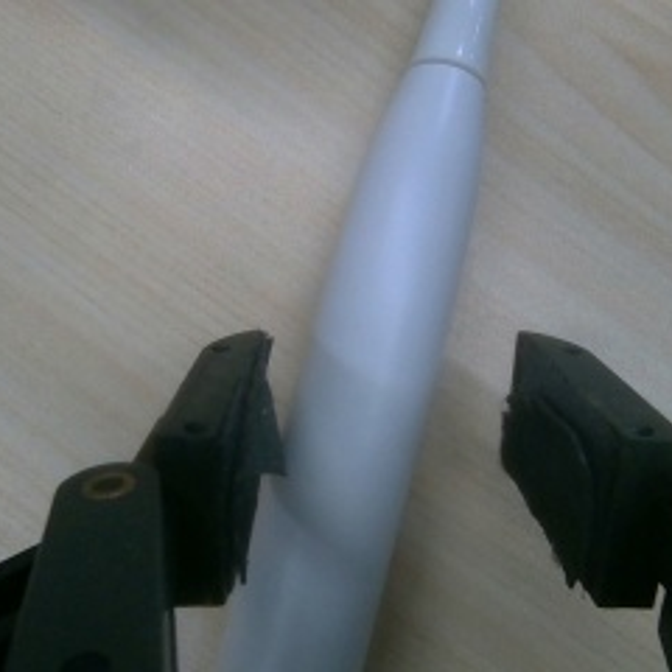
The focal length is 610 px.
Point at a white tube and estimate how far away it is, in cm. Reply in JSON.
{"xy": [331, 511], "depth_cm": 10.7}
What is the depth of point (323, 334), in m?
0.118
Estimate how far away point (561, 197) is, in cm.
13.4
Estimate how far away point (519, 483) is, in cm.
9.4
